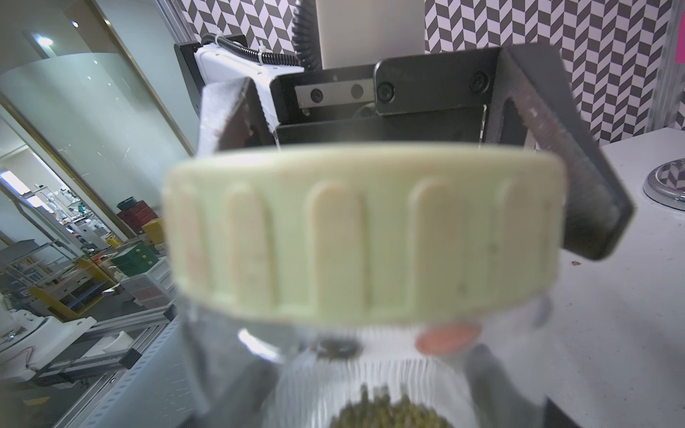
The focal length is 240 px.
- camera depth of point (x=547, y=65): 8.5 centimeters
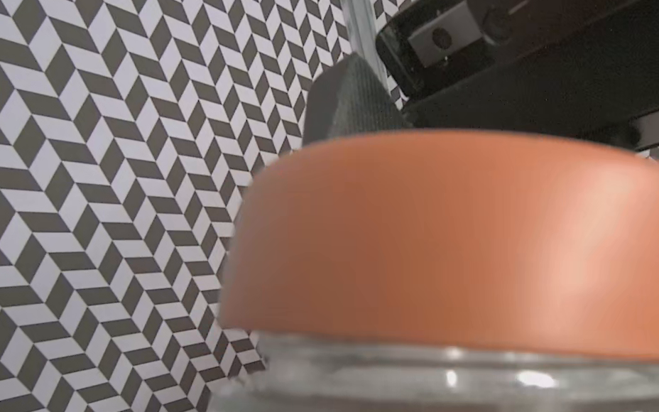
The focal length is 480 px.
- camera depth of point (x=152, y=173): 53.4 centimeters
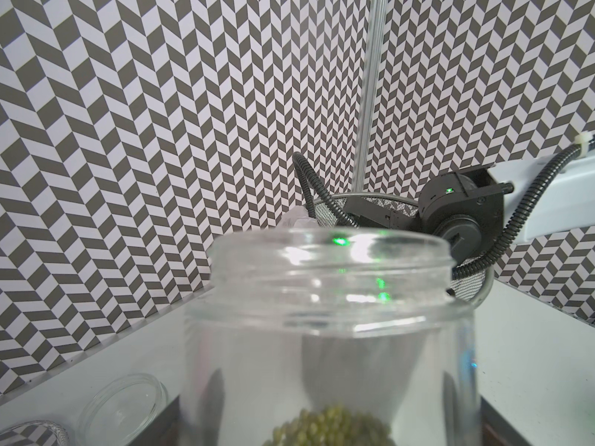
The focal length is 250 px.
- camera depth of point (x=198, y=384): 6.3 centimeters
